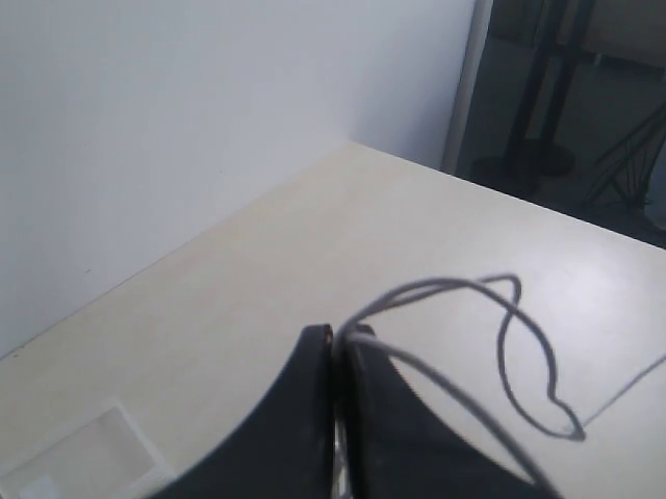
The distance between the camera and pixel column 46, row 311 comes out to 55.7 centimeters.
Of pixel column 327, row 83 and pixel column 570, row 352, the one farther from the camera is pixel column 327, row 83.
Of pixel column 660, row 156 and pixel column 609, row 352, the one nearer the lens is pixel column 609, row 352.
Pixel column 150, row 253 sits 65.5 centimeters from the camera.
